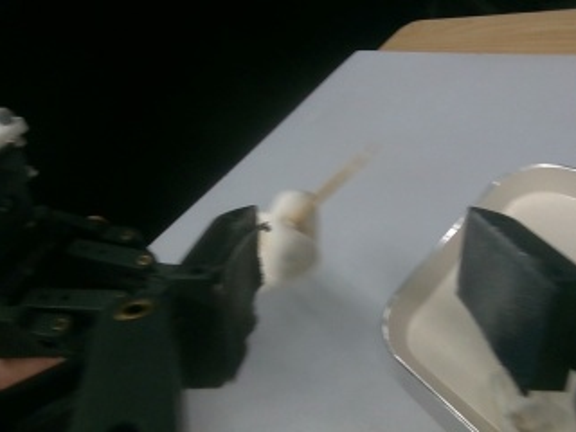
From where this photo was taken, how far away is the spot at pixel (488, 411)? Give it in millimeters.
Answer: 179
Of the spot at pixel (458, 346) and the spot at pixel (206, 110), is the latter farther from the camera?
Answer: yes
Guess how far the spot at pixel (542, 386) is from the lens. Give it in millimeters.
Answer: 72
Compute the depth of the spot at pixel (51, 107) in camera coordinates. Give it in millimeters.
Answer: 812
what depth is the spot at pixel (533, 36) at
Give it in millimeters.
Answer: 374
